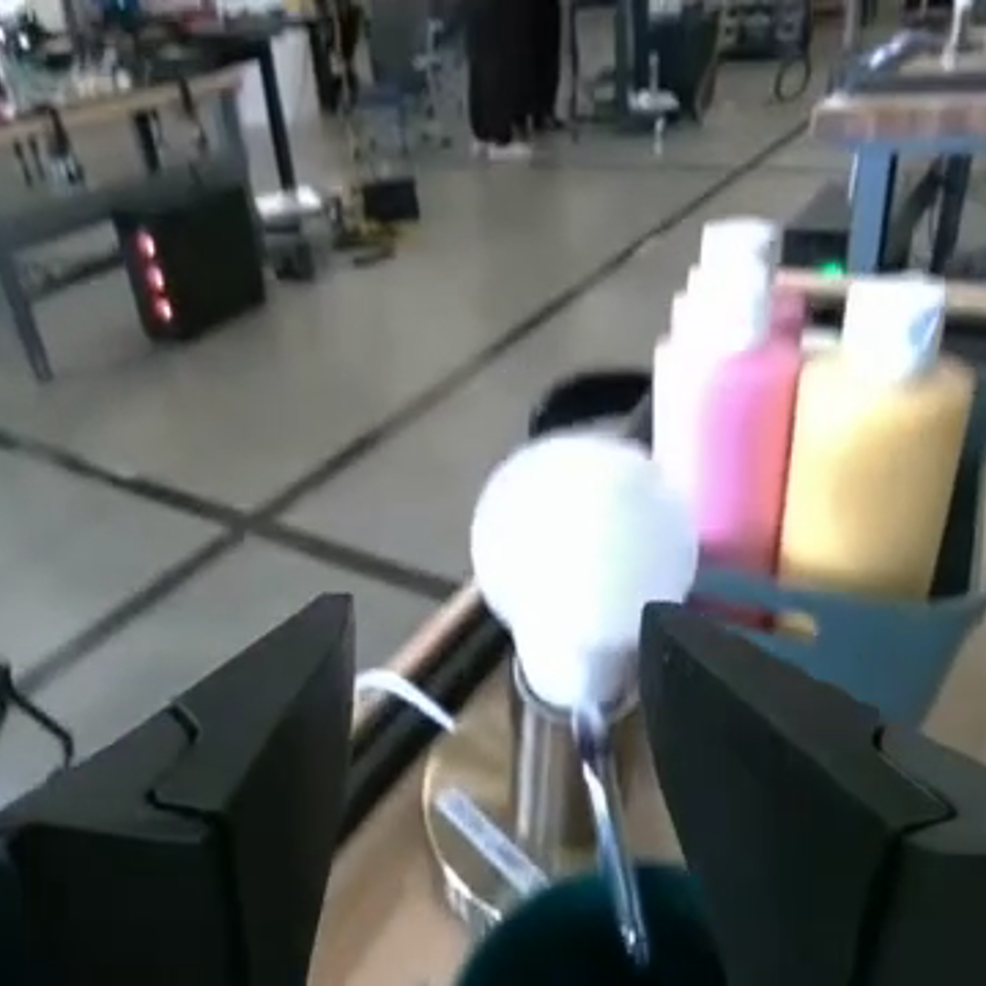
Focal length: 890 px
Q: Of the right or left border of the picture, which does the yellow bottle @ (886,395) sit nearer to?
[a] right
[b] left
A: [a] right
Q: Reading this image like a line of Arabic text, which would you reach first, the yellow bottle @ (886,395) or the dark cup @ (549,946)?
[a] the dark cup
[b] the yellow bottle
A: [b] the yellow bottle
